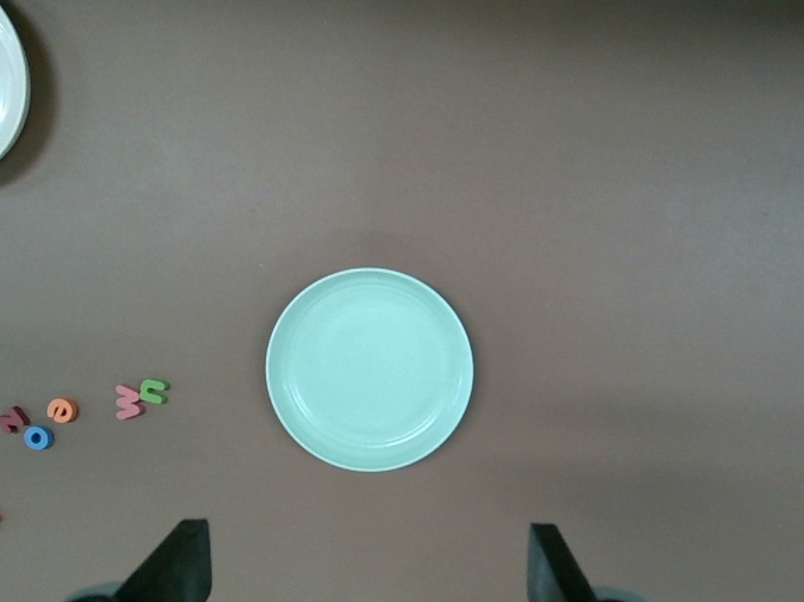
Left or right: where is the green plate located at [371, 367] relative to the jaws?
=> Left
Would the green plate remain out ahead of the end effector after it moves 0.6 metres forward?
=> No
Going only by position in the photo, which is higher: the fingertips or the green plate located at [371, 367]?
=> The green plate located at [371, 367]
